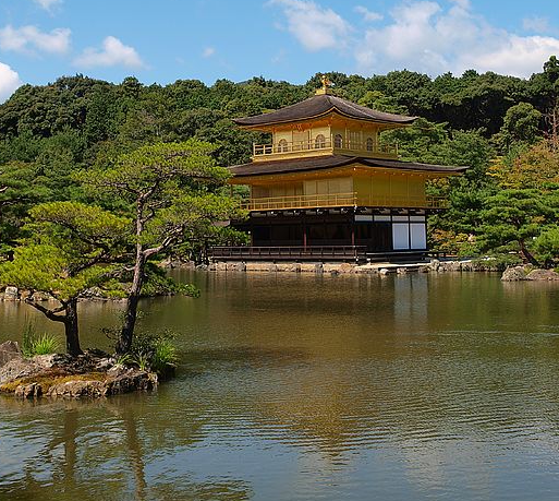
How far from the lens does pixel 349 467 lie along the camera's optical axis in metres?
8.25

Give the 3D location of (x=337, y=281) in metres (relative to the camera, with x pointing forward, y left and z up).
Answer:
(31.72, -2.24, -1.18)

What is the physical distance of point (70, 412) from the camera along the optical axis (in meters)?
10.7

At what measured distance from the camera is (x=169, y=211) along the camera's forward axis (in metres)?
12.8

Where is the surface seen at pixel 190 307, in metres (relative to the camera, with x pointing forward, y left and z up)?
(23.14, 2.52, -1.60)

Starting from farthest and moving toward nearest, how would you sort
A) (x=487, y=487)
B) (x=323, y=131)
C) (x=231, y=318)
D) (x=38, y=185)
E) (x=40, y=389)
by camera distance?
1. (x=323, y=131)
2. (x=38, y=185)
3. (x=231, y=318)
4. (x=40, y=389)
5. (x=487, y=487)

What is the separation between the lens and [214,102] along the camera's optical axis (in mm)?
73648

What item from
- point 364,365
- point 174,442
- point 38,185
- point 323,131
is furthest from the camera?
point 323,131

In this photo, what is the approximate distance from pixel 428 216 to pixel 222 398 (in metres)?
33.1

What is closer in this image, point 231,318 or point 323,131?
point 231,318

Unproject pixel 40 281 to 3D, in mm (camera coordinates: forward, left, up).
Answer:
(11654, 3373, -432)

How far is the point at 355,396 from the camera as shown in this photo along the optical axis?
11.4 meters

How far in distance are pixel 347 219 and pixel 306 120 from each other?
6.61 m

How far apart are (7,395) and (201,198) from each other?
4.04m

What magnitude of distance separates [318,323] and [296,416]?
863 centimetres

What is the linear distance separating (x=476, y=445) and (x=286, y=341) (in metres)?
7.79

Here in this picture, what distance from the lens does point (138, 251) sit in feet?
42.7

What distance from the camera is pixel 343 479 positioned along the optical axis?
790 centimetres

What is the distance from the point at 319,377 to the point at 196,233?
9.98ft

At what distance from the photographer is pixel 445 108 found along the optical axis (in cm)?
7378

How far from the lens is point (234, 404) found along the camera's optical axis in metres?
11.1

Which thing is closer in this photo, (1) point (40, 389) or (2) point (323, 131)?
(1) point (40, 389)

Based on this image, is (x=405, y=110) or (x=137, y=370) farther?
(x=405, y=110)
